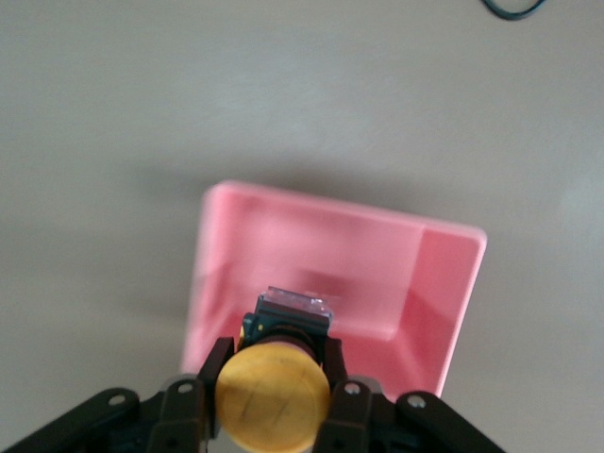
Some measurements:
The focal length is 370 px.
the surface at column 436, row 368 observed depth: 21.7 centimetres.
foreground pick, the orange-yellow cap at column 272, row 396 vs the surface at column 545, row 317: The orange-yellow cap at column 272, row 396.
the pink tray at column 312, row 241 compared to the surface at column 435, row 419, nearer: The surface at column 435, row 419.
range to the surface at column 400, row 64: 23.6 centimetres.
the surface at column 556, row 172 distance from lens: 25.2 centimetres.
camera range to the surface at column 384, row 124: 24.3 centimetres.
